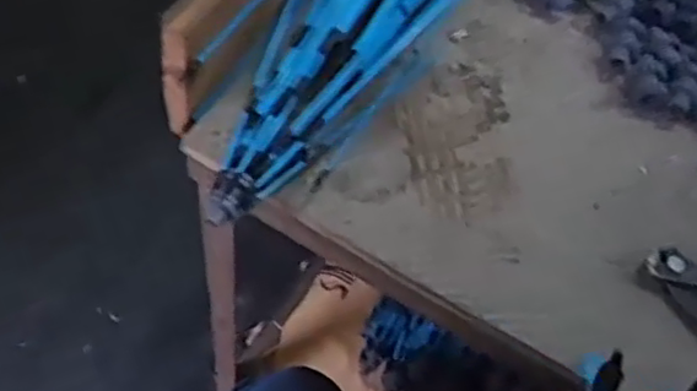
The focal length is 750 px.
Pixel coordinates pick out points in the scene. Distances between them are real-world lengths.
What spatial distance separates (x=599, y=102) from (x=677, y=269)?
142 mm

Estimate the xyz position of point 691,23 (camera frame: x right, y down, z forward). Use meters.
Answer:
(0.245, -0.122, 0.605)

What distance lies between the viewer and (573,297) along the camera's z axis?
1.654 ft

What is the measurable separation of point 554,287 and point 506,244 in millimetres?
40

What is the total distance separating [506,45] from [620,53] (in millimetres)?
80

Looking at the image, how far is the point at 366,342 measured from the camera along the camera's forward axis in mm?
996

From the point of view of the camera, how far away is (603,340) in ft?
1.619

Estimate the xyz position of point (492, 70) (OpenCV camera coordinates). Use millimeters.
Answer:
(101, -90, 584)

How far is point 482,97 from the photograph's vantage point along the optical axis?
57.2cm

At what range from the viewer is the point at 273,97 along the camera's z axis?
1.620 feet

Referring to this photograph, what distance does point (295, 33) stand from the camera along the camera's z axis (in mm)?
522

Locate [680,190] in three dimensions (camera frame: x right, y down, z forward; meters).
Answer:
(0.220, -0.001, 0.550)

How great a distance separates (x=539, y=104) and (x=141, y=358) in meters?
0.814

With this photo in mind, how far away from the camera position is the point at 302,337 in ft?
3.455

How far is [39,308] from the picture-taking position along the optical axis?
1187 mm

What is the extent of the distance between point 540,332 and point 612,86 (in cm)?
20.6

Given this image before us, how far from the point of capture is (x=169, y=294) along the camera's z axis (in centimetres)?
120.2
